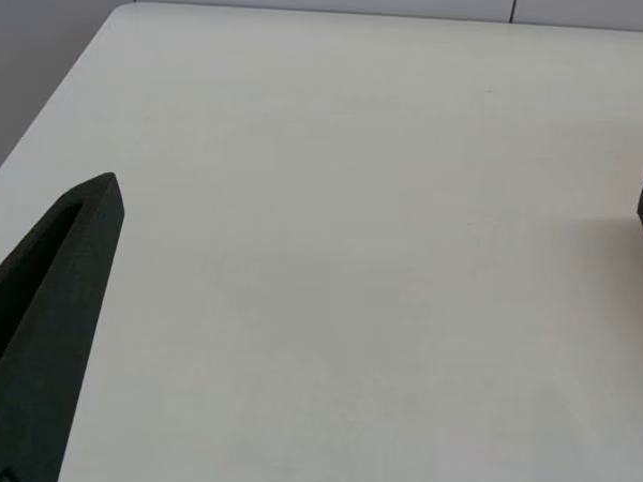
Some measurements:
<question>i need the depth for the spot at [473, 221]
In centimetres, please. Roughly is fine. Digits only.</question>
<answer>47</answer>
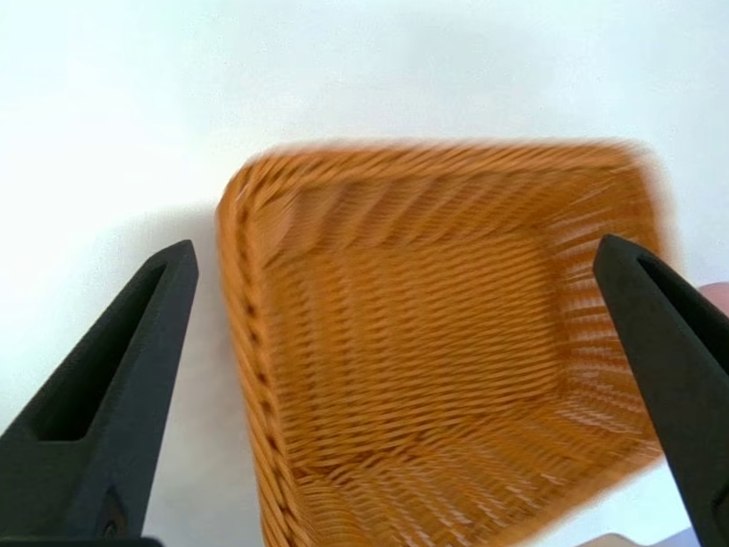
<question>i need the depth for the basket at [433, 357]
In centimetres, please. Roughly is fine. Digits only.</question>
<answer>36</answer>
